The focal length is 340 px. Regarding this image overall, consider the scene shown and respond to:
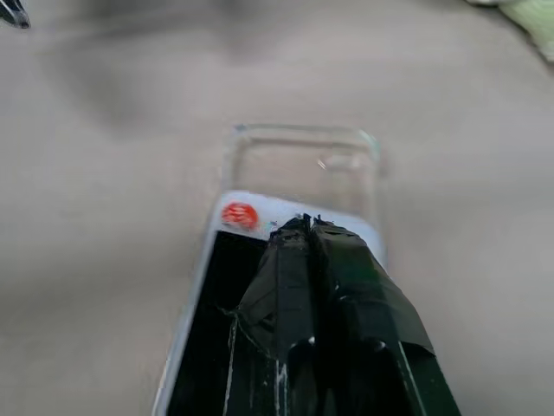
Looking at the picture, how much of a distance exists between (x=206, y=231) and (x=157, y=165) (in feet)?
0.11

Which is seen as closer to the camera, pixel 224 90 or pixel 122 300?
pixel 122 300

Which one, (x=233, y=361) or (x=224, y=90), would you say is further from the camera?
(x=224, y=90)

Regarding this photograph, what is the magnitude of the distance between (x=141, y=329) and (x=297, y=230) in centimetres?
5.5

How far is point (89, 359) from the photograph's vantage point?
0.10 meters

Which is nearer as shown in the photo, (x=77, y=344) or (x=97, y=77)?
(x=77, y=344)

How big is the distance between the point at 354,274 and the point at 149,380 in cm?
6.7

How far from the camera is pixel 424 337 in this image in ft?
0.20

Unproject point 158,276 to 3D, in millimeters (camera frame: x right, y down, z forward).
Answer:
(-36, 22, 108)

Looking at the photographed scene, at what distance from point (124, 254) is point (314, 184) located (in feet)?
0.23

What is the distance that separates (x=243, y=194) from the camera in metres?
0.12

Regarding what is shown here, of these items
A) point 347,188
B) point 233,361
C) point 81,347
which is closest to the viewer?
point 233,361

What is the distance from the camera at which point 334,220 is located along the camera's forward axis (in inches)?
4.50

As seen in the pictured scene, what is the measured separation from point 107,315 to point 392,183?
10.6 centimetres

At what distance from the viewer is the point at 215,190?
0.409 feet

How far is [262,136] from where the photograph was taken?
13.6cm

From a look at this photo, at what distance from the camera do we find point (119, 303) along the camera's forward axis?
103mm

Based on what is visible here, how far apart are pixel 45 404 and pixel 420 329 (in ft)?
0.32

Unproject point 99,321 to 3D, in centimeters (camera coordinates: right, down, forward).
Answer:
(-5.2, 3.4, 10.1)

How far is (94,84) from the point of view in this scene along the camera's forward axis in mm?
141

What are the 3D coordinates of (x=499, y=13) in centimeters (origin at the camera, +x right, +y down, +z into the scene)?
(12.1, -10.3, 18.0)

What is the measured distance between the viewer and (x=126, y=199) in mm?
120

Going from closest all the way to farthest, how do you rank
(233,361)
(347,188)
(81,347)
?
(233,361) → (81,347) → (347,188)
